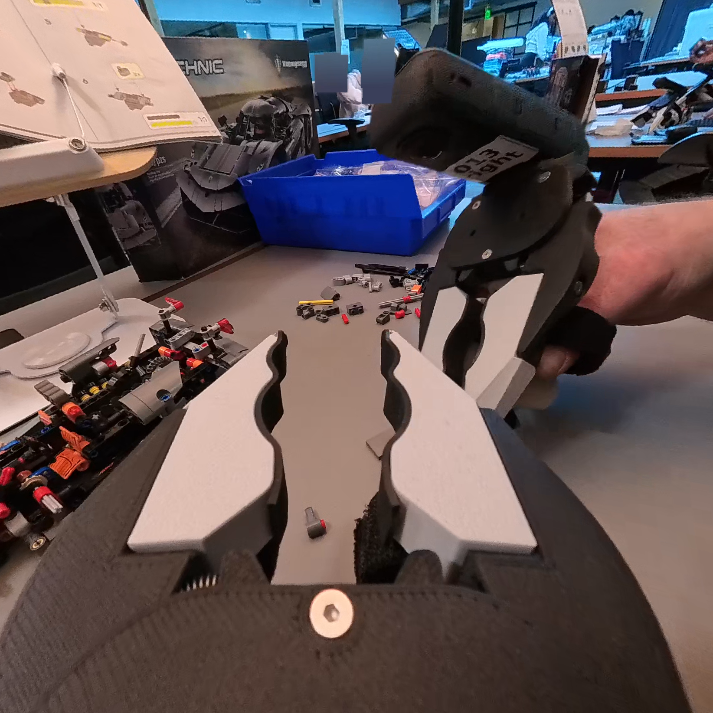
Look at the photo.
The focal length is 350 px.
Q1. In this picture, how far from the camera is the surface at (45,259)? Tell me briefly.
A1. Close to 0.902 meters.

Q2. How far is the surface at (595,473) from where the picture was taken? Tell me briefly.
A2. About 0.203 meters.

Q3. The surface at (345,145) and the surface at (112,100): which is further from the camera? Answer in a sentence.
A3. That's the surface at (345,145).

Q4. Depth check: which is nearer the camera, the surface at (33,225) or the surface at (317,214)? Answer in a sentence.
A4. The surface at (317,214) is the nearer one.

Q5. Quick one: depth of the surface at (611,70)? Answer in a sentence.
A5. It's about 4.430 meters away.

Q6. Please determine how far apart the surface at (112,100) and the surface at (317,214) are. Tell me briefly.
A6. Around 0.256 meters, point to point.

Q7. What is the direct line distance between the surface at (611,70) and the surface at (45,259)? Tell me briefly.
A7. Close to 6.005 meters.

